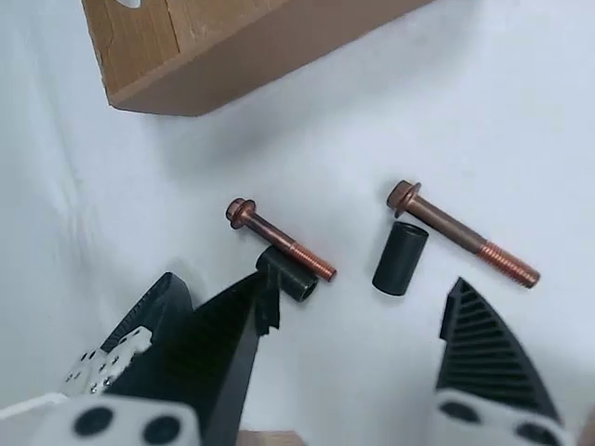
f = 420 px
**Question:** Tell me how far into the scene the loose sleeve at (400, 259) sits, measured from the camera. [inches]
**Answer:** Somewhere near 7.8 inches.

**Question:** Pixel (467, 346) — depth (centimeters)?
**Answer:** About 9.7 centimeters from the camera.

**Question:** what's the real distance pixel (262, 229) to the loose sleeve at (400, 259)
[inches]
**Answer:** My estimate is 3.2 inches.

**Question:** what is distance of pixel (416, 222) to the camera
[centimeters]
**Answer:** Pixel (416, 222) sits about 20.7 centimeters away.

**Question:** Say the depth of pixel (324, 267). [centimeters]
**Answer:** It's 22.7 centimeters away.

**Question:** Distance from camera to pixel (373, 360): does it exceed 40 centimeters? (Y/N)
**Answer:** N.

